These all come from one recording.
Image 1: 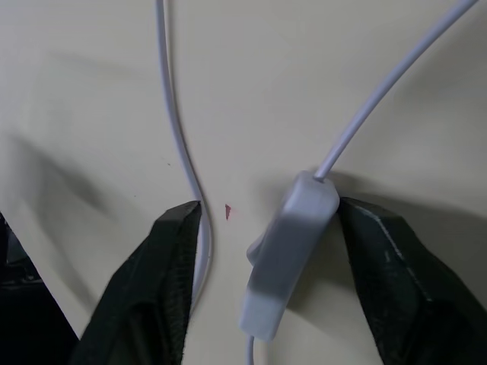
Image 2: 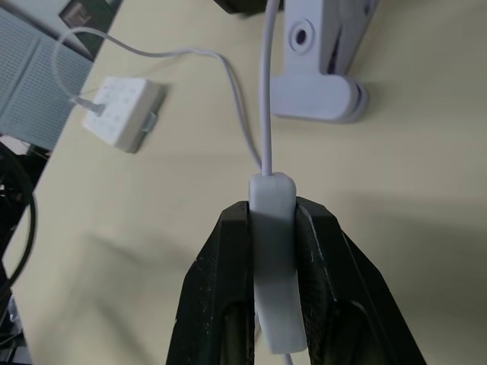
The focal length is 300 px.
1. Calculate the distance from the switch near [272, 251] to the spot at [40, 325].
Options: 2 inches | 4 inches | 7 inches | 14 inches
14 inches
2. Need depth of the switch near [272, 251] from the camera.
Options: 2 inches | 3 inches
3 inches
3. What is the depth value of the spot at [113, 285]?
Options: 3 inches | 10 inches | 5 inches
10 inches
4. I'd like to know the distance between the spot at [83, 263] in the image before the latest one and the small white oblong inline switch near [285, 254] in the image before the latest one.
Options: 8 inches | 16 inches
8 inches
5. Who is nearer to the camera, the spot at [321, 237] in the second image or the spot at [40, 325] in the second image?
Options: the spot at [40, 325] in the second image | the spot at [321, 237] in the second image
the spot at [321, 237] in the second image
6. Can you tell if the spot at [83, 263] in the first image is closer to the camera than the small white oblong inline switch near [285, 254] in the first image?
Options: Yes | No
No
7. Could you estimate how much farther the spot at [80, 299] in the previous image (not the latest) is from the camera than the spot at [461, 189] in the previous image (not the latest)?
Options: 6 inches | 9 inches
6 inches
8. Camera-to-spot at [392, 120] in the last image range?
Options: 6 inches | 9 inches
6 inches
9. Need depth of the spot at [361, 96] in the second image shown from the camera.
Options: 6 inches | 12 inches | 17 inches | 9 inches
6 inches
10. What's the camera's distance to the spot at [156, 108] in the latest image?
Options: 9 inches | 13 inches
13 inches
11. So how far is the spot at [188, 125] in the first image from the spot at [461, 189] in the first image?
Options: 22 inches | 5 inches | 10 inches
5 inches
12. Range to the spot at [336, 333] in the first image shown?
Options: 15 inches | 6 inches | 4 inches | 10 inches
4 inches
